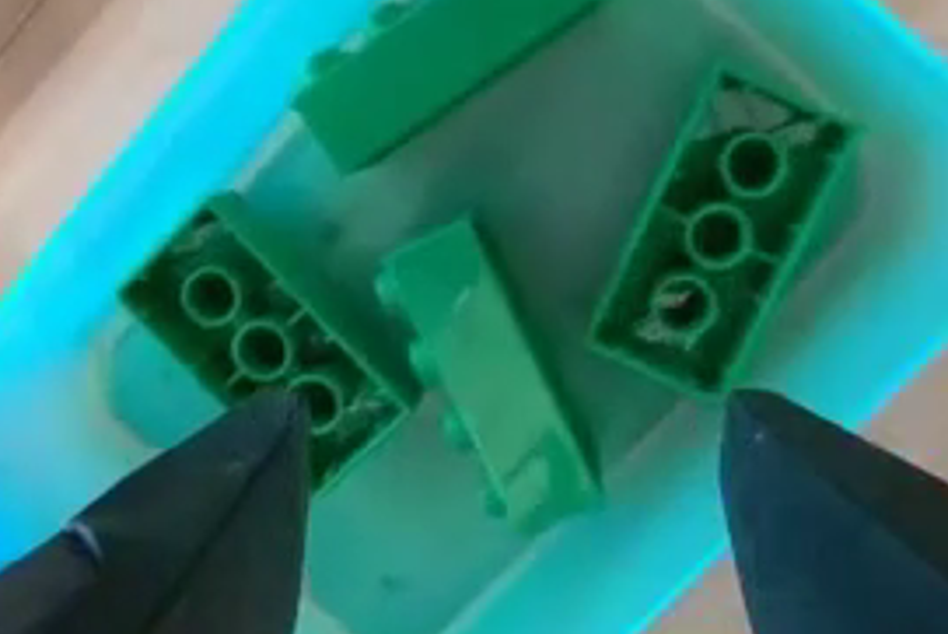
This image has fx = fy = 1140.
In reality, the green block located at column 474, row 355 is 21mm wide.
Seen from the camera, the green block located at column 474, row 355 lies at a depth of 239mm.
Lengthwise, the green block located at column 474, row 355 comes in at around 67mm.
